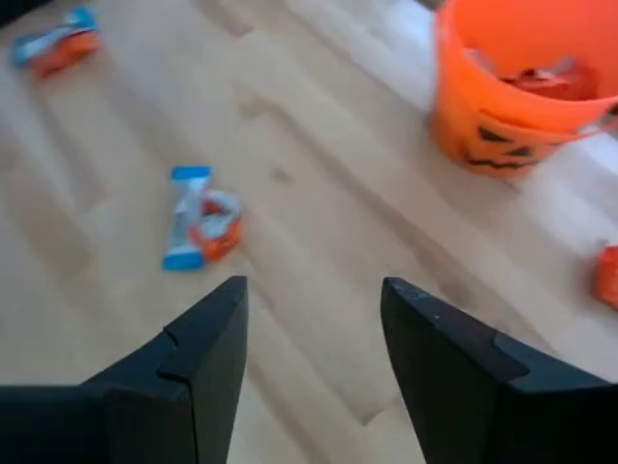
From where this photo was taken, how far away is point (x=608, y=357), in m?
0.314 metres
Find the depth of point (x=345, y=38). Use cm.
44.5 centimetres
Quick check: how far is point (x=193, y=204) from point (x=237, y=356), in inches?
10.9 inches
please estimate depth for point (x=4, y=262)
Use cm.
34.3 centimetres
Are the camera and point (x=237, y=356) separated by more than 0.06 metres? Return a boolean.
True
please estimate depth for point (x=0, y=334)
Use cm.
31.9 centimetres
